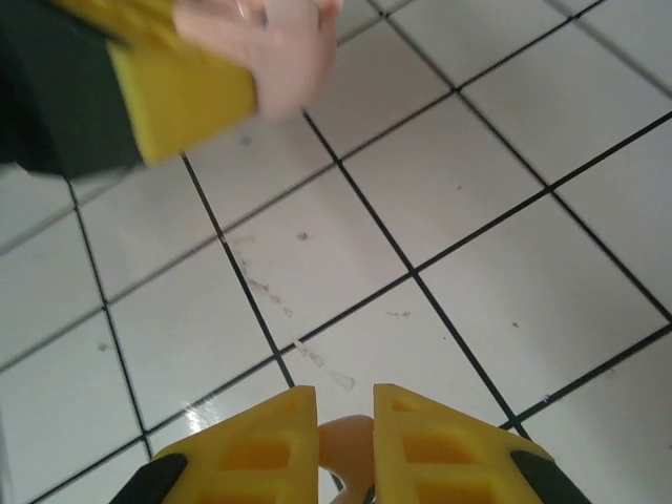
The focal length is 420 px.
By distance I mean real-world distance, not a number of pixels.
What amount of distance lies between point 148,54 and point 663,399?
0.884 feet

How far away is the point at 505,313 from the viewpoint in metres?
0.24

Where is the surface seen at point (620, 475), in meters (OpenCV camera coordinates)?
(0.140, 0.108, 0.202)

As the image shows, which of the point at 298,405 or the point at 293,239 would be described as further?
the point at 293,239

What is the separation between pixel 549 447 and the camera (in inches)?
8.37

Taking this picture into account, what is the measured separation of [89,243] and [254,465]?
12.50 inches

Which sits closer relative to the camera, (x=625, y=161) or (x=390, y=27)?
(x=625, y=161)

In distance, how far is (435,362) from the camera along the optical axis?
23.9 cm

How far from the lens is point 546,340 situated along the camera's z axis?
23.0 cm

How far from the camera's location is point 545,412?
0.717ft

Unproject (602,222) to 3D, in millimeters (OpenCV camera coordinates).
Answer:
(159, -20, 245)

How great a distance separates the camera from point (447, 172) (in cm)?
27.9

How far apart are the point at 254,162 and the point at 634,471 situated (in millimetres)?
297

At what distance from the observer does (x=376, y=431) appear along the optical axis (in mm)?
69

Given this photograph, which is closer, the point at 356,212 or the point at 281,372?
the point at 281,372

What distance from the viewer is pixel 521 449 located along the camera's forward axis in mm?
62

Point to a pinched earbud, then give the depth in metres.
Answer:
[347,446], 0.086 metres

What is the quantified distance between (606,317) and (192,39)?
24.0 centimetres
